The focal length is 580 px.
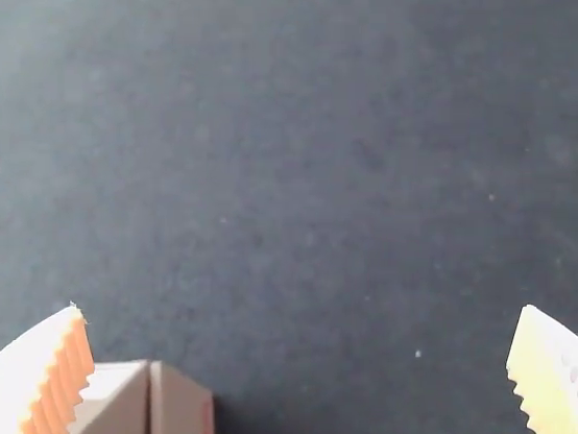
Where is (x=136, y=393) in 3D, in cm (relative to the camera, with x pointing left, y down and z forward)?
(7.7, 8.9, 26.9)

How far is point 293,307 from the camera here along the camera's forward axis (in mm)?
384

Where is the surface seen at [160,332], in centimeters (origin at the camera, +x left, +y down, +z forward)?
(9.2, 8.2, 39.4)

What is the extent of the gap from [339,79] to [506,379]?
0.924ft

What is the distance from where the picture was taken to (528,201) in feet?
1.263

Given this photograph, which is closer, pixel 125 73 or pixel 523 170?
pixel 523 170

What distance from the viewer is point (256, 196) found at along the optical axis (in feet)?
1.426

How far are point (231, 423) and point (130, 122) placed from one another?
289mm

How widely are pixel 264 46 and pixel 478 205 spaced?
0.829 ft

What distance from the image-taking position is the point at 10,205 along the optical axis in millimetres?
491

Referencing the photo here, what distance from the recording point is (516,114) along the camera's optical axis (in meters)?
0.425

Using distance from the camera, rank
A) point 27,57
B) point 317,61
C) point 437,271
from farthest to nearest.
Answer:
point 27,57, point 317,61, point 437,271

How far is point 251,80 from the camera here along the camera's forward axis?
1.636ft

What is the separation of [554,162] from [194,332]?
0.296 meters

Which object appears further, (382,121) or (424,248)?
(382,121)

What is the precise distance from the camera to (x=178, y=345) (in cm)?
38.7

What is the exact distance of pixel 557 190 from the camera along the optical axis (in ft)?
1.261

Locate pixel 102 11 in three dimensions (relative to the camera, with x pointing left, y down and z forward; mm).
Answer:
(225, -250, 618)

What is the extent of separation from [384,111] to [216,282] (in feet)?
0.621

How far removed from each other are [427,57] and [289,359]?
282 millimetres

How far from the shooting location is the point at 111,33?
0.589m

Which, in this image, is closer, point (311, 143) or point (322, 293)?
point (322, 293)

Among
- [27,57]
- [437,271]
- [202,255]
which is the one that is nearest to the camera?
[437,271]
